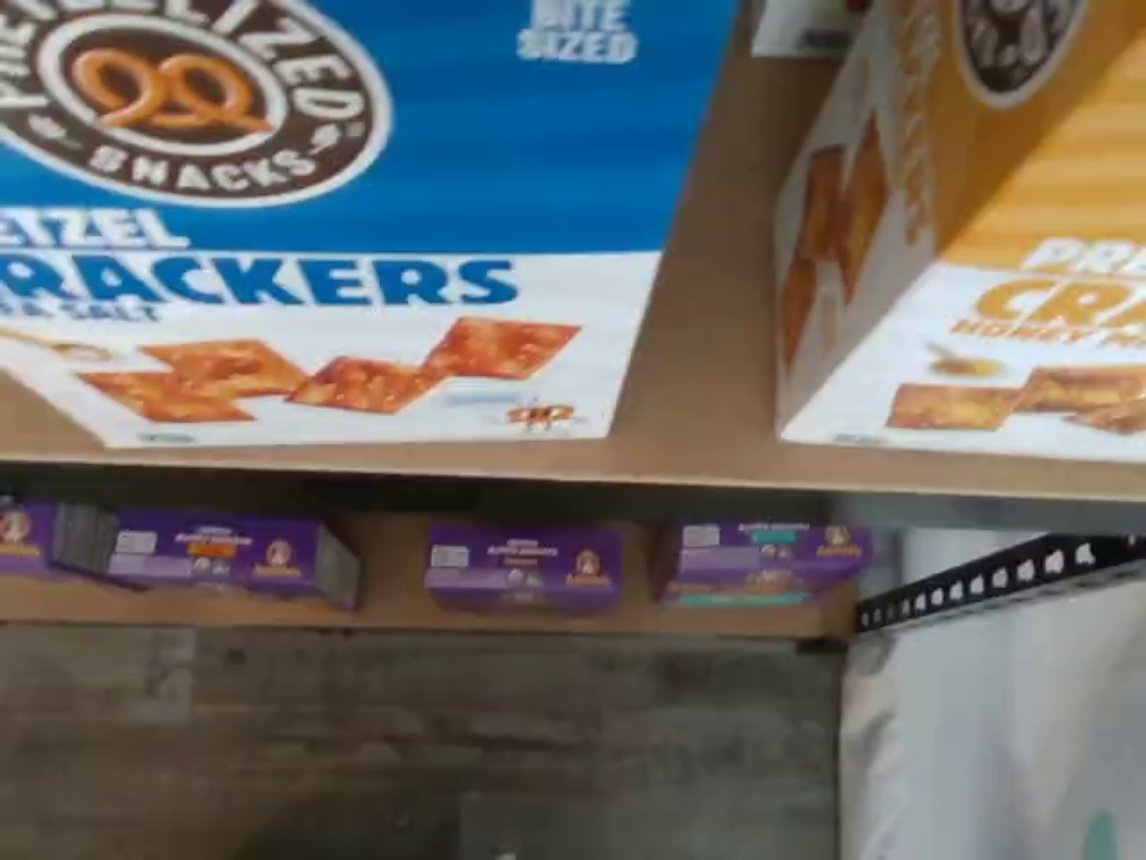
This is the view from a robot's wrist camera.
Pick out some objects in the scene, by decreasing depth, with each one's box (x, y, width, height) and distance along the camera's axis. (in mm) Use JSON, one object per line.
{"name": "purple snack box", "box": [663, 521, 209, 86], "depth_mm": 768}
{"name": "purple snack box", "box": [424, 525, 197, 88], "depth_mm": 759}
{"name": "purple snack box", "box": [107, 511, 253, 98], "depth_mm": 756}
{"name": "purple snack box", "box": [0, 503, 116, 76], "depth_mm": 754}
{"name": "yellow pretzel cracker box", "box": [774, 0, 372, 460], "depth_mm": 178}
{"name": "blue pretzel cracker box", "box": [0, 0, 734, 448], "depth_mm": 173}

